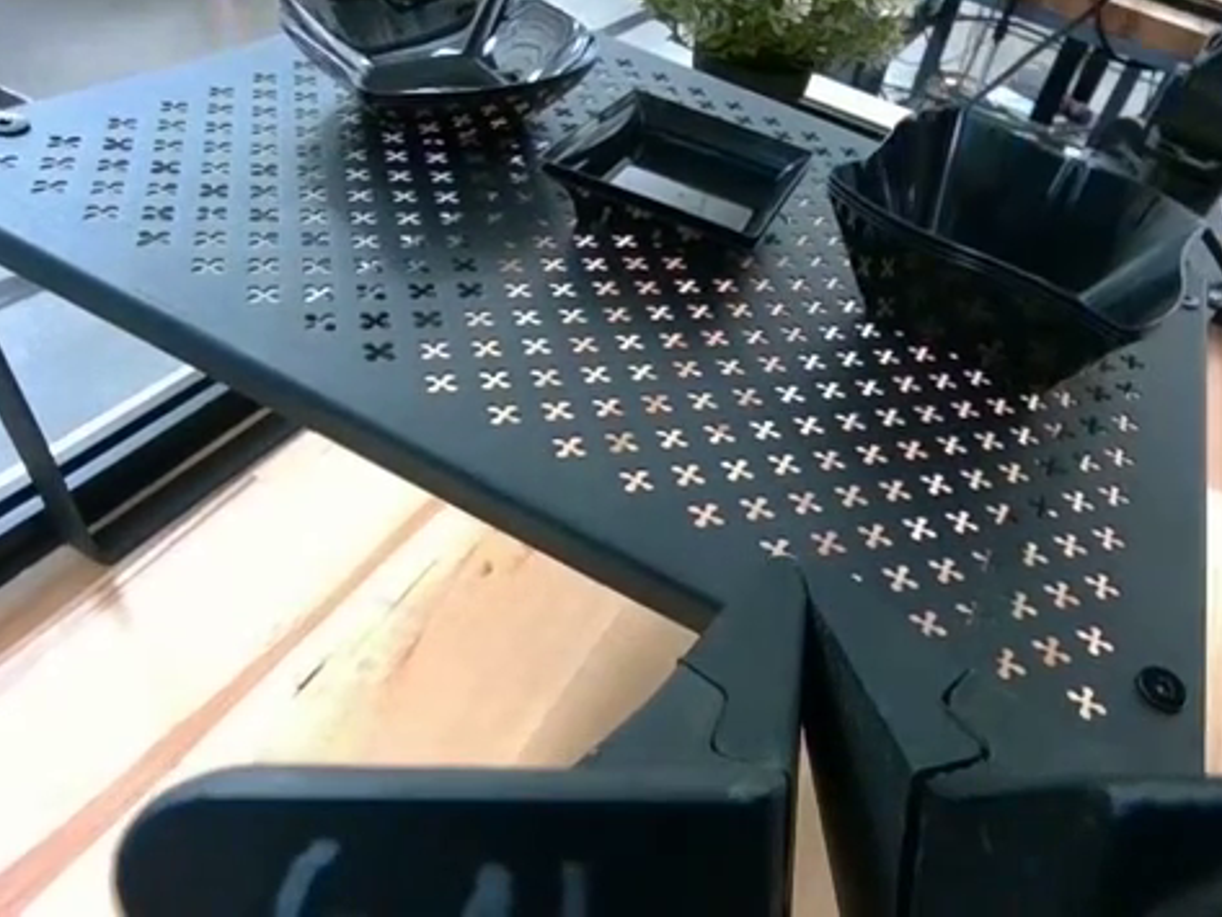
For the glossy black dish at <962, 259>, the width is 9 centimeters.
For the small black square plate at <662, 164> versus the glossy black dish at <962, 259>, closer to the camera is the glossy black dish.
